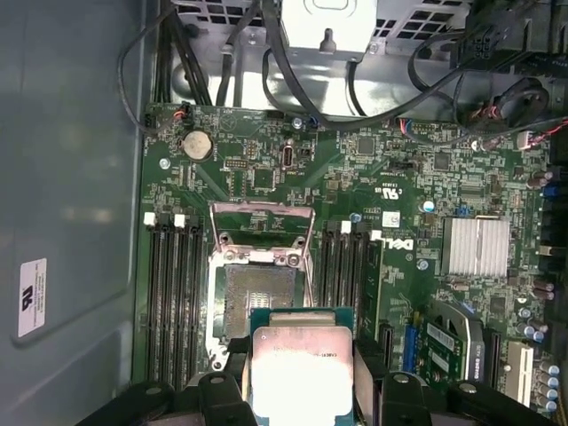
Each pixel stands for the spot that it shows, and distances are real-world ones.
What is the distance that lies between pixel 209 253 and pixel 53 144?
130 mm

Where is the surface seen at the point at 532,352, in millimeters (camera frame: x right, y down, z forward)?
(185, 101, 258)

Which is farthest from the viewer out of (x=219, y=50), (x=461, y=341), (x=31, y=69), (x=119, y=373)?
(x=219, y=50)

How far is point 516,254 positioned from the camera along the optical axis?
0.268 meters

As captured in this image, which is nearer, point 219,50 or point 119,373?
point 119,373

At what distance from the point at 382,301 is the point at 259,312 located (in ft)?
0.482

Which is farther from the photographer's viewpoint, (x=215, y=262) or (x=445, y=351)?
(x=215, y=262)

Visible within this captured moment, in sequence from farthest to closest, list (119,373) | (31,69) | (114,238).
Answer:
(119,373) > (114,238) > (31,69)

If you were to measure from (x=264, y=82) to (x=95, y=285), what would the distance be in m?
0.187

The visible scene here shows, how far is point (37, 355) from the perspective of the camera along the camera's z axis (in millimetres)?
154

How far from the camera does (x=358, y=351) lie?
0.134 metres

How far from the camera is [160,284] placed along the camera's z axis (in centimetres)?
25.8

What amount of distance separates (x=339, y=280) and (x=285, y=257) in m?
0.044

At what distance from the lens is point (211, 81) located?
27.4 cm

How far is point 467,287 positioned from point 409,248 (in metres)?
0.053

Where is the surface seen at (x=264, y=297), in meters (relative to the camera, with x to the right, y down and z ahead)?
(-0.014, 0.059, 0.259)

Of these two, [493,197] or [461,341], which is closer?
[461,341]

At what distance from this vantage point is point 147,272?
25.7 centimetres

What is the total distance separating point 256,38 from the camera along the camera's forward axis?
0.269 m

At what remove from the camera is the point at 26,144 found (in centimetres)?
13.5

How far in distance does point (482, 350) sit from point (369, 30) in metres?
0.186

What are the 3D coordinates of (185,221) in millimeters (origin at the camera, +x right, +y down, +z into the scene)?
(-69, 3, 244)

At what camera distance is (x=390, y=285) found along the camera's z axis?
26.6 cm
